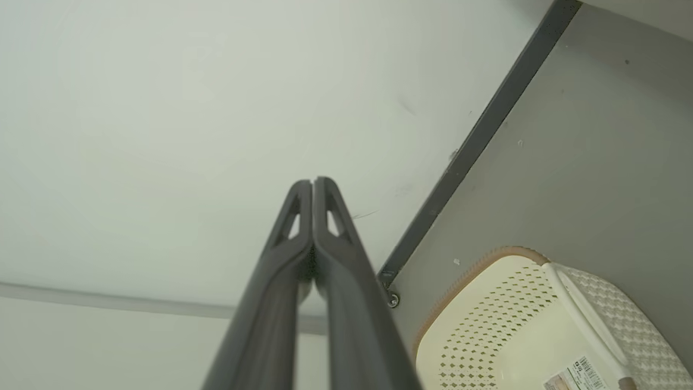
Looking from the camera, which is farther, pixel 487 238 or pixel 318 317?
pixel 318 317

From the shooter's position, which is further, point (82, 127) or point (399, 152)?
point (399, 152)

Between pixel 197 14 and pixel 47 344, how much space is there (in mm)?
686

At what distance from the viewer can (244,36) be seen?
502mm

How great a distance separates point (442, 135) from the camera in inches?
27.43

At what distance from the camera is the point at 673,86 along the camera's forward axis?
0.473m

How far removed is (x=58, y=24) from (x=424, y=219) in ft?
2.378

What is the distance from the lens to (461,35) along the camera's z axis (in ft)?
1.897

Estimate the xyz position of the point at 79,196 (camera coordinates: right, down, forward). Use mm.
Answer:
(-474, 4, 610)

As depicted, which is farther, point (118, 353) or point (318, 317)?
point (318, 317)

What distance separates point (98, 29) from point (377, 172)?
50.5 cm

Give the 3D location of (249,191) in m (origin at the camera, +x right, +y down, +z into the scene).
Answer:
(-0.179, -0.006, 0.685)

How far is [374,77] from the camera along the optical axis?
58.9 cm

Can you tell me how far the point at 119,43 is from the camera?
0.467 m

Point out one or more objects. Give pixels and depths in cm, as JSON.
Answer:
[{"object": "basket", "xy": [537, 353], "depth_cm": 56.4}]

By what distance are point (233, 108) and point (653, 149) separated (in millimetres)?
553

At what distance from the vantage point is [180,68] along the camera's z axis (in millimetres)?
509

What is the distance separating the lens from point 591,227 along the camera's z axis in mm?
540
